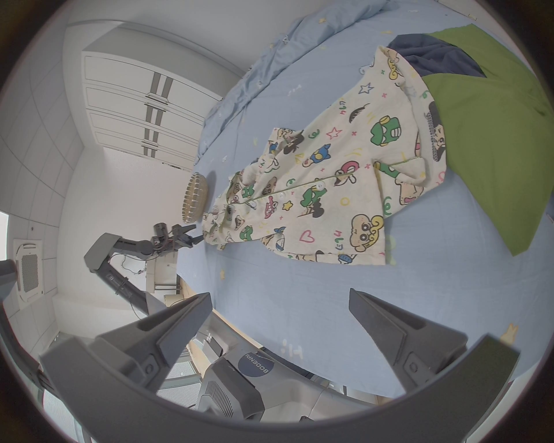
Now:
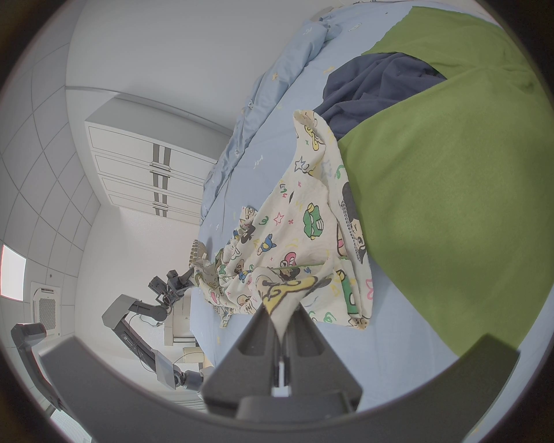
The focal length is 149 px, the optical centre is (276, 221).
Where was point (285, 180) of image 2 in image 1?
[345, 99]
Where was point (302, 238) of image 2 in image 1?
[367, 146]
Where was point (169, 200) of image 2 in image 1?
[160, 138]
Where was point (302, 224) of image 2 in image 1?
[368, 135]
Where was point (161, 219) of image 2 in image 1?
[148, 160]
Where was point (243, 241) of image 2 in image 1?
[286, 152]
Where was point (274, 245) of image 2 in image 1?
[329, 156]
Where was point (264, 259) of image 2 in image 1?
[312, 171]
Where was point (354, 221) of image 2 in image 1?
[439, 126]
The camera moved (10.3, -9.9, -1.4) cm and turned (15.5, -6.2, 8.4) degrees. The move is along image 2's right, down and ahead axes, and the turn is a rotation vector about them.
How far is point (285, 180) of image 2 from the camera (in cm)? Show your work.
Same point in image 1: (345, 99)
Lens distortion: too large to triangulate
Depth ~ 25.5 cm
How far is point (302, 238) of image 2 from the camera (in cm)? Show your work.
Same point in image 1: (367, 146)
Lens distortion: too large to triangulate
Depth ~ 20.6 cm
